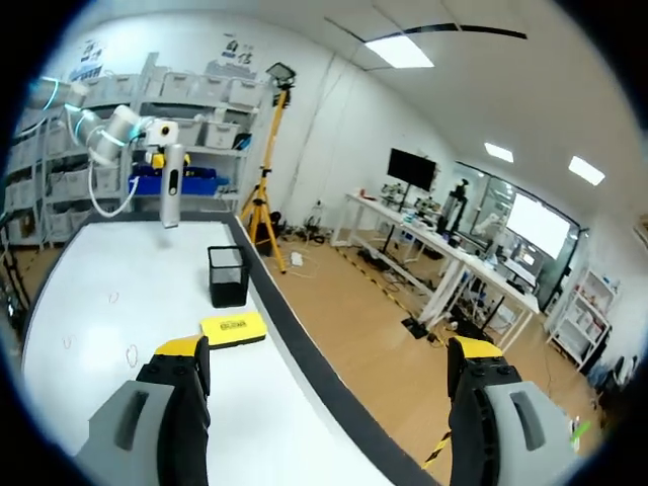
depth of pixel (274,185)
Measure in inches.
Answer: From the viewpoint of this photo, pixel (274,185) is 101.4 inches away.
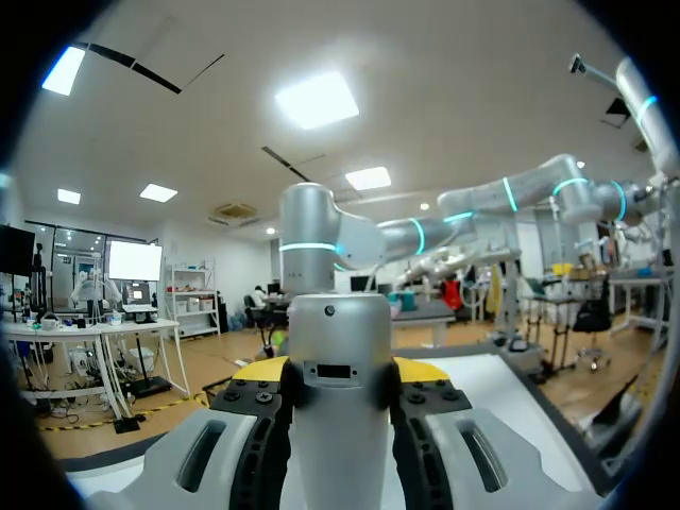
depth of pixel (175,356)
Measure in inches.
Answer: From the viewpoint of this photo, pixel (175,356) is 98.0 inches away.
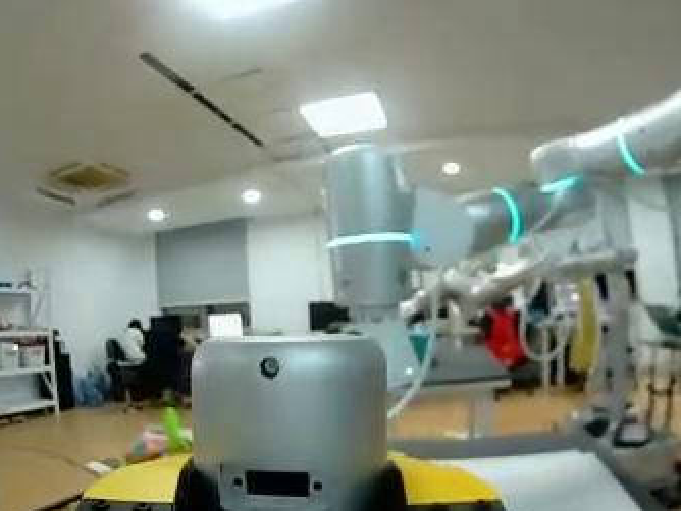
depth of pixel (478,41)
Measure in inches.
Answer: From the viewpoint of this photo, pixel (478,41) is 97.9 inches away.
